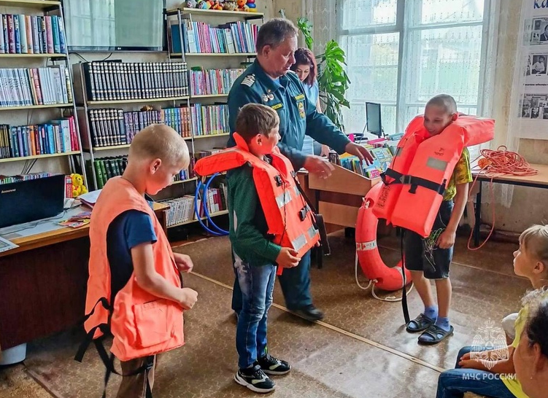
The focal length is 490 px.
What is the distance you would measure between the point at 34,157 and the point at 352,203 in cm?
248

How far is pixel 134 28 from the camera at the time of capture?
429 centimetres

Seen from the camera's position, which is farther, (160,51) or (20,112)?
(160,51)

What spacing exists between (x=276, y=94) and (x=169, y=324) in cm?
144

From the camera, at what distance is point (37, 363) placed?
2.52m

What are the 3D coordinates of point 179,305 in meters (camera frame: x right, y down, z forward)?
(-0.31, 0.35, 1.60)

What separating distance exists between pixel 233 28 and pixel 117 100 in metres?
1.50

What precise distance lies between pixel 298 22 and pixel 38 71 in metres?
2.65

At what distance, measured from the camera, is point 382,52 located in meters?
4.92

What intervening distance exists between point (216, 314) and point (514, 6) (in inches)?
134

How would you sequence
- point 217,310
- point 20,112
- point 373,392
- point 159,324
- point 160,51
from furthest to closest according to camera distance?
point 160,51 > point 20,112 > point 217,310 > point 373,392 > point 159,324

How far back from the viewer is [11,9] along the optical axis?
3.66 metres

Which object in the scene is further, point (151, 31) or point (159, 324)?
point (151, 31)

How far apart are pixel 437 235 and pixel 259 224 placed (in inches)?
38.8

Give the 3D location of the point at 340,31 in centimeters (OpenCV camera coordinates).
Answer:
(70, -178, 518)

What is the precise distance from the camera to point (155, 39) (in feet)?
14.6

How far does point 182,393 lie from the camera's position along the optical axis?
2.23m

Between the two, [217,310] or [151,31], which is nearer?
[217,310]

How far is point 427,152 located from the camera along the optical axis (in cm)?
245

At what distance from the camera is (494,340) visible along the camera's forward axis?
2.01 metres

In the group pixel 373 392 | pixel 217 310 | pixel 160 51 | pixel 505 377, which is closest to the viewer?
pixel 505 377

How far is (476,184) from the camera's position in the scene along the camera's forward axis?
4197 millimetres

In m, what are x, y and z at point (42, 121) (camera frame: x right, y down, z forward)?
(-1.88, -0.63, 3.94)
